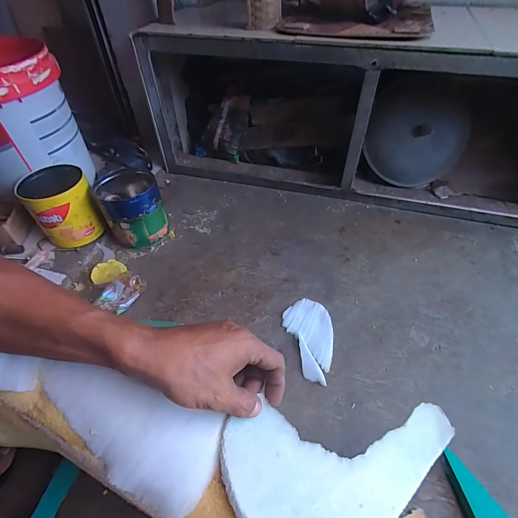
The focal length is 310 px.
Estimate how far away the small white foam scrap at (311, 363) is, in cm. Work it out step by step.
Endpoints: (298, 335), (326, 385)
Physical span ≈ 11.4 cm
Span in the image = √((326 - 298)² + (385 - 335)²) = 57 px
Depth = focal length × physical span / span in the image = 310 × 11.4 / 57 = 62.0 cm
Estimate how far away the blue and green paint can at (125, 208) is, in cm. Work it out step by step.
Endpoints: (116, 170), (152, 244)
Physical span ≈ 21.9 cm
Span in the image = √((152 - 116)² + (244 - 170)²) = 82 px
Depth = focal length × physical span / span in the image = 310 × 21.9 / 82 = 82.8 cm
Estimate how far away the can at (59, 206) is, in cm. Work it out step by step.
Endpoints: (41, 168), (81, 247)
Physical span ≈ 22.4 cm
Span in the image = √((81 - 41)² + (247 - 168)²) = 89 px
Depth = focal length × physical span / span in the image = 310 × 22.4 / 89 = 78.0 cm
